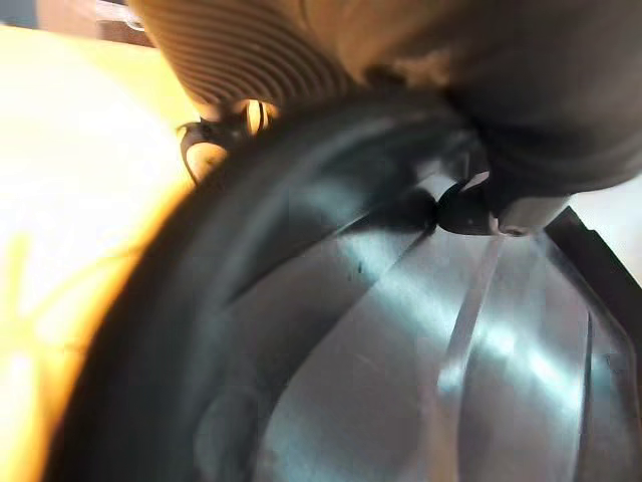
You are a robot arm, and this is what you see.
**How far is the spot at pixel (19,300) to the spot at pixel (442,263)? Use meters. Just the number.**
0.199

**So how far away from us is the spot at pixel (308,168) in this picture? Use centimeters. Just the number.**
6.8

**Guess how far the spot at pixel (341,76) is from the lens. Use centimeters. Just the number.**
7.0

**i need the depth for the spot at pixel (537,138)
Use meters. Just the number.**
0.048

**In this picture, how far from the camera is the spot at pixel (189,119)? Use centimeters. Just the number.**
13.8

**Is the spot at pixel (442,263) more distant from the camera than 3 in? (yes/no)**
yes

